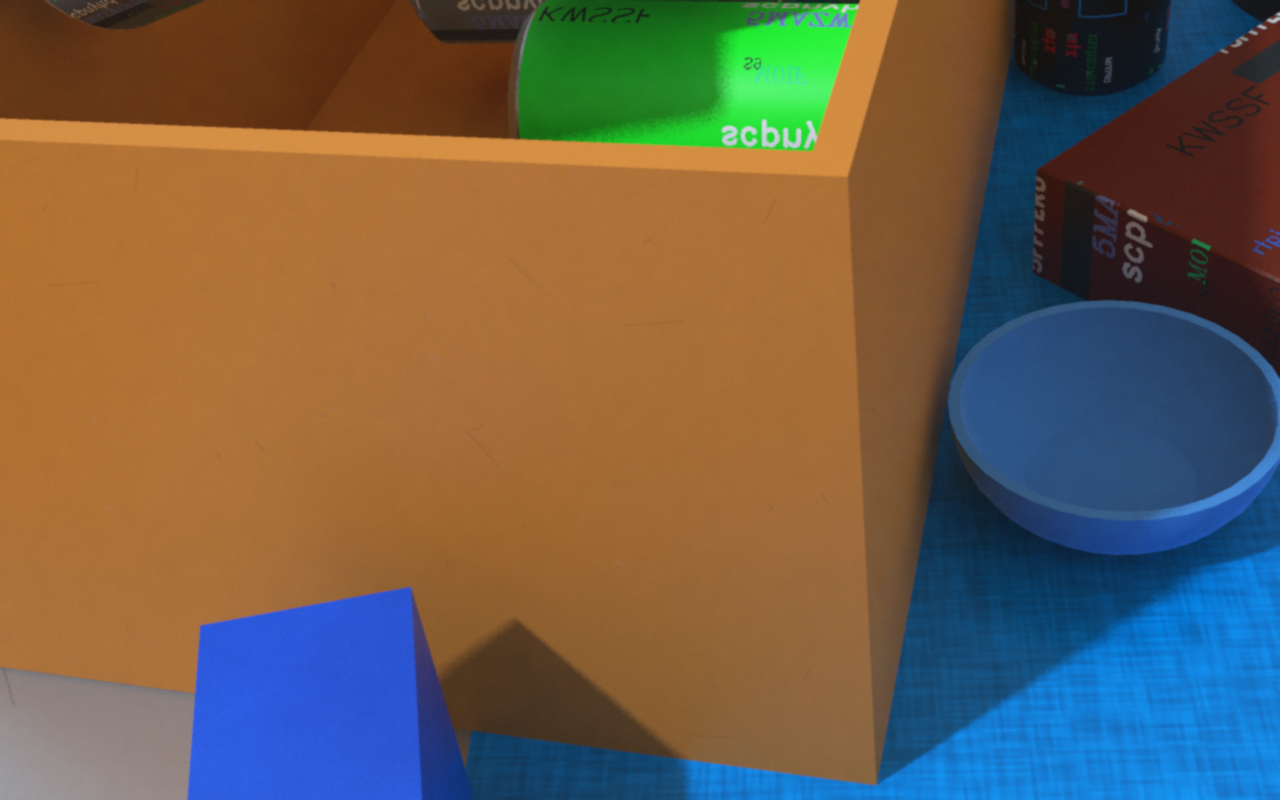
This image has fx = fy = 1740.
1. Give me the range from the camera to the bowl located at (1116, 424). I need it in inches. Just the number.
18.9
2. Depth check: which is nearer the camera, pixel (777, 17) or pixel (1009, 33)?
pixel (777, 17)
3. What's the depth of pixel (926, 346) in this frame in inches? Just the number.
17.2
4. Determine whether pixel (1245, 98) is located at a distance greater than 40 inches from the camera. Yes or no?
no
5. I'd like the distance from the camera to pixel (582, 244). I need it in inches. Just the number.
12.6
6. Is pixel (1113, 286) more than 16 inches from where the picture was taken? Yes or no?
yes
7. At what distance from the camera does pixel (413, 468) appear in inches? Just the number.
14.6
